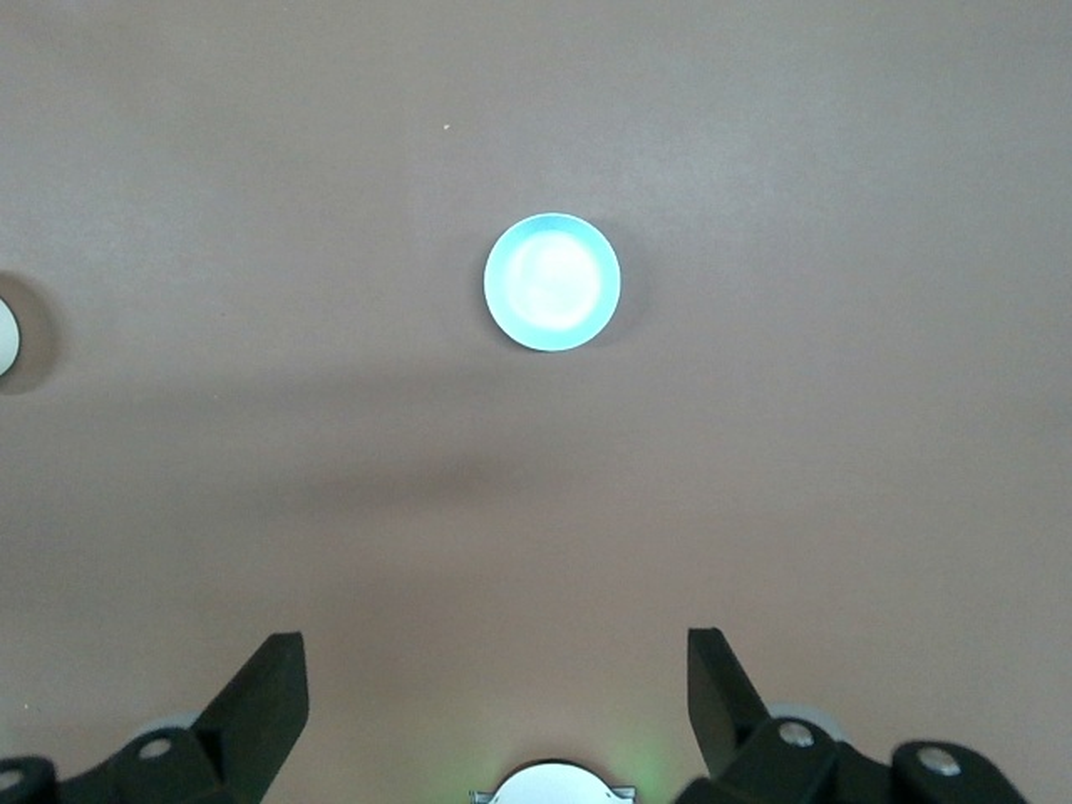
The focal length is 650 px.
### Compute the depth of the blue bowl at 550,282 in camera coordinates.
I'd say 23.9 in.

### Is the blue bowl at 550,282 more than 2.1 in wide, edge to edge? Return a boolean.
True

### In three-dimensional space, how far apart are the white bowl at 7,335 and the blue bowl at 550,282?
Approximately 20.7 in.

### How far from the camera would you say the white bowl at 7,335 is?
It's 24.4 in away.

